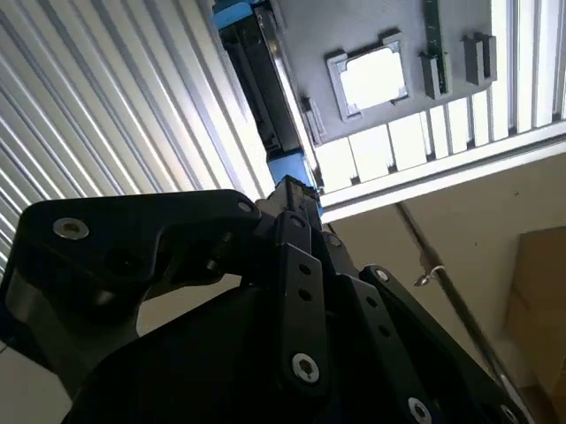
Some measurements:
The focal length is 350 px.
* **the spot at pixel (440, 214) depth value (centimetres):** 127
* **the spot at pixel (49, 208)-the spot at pixel (391, 241) closer to camera:** spot at pixel (49, 208)
* **closer one (the spot at pixel (299, 299), the spot at pixel (478, 53)):** spot at pixel (299, 299)
* **depth at the spot at pixel (217, 234) (centimetres):** 10
* **distance camera to the spot at pixel (489, 212) (centimetres):** 124
